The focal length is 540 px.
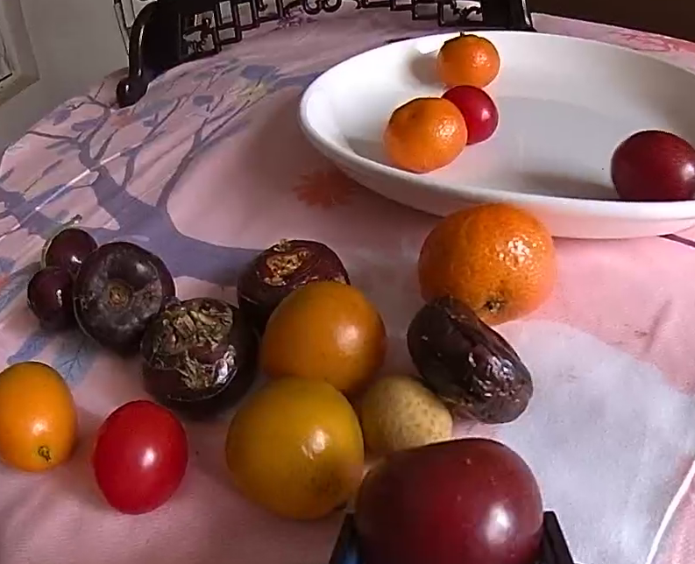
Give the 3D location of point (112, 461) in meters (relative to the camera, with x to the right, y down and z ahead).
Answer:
(-0.068, 0.046, 0.136)

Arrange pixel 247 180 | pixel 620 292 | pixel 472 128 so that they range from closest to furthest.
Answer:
pixel 620 292, pixel 472 128, pixel 247 180

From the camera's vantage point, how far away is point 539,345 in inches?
6.67

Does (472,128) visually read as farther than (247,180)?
No

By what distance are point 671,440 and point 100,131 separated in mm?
476

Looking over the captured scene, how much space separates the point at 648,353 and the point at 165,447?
0.155 metres

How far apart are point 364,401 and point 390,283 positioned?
68mm

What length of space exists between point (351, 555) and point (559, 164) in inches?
8.72

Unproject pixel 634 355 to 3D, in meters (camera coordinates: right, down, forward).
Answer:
(0.094, 0.022, 0.160)

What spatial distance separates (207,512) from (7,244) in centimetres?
26.4

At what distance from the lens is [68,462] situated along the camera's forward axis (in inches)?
6.44

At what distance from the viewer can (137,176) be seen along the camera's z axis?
0.327 metres

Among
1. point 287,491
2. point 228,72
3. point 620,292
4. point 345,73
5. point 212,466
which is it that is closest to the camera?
point 287,491

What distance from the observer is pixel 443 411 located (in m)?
0.139

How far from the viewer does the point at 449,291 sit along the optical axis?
16.2 centimetres

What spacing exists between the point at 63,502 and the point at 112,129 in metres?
0.360

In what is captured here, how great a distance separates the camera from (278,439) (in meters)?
0.126

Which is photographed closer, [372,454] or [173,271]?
[372,454]

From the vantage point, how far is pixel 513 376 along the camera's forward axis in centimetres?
13.1

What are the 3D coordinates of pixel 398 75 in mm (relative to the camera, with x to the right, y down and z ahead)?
(28, -139, 344)

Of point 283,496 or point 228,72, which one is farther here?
point 228,72

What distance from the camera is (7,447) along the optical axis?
0.484 ft

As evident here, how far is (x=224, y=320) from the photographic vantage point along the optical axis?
0.173 meters
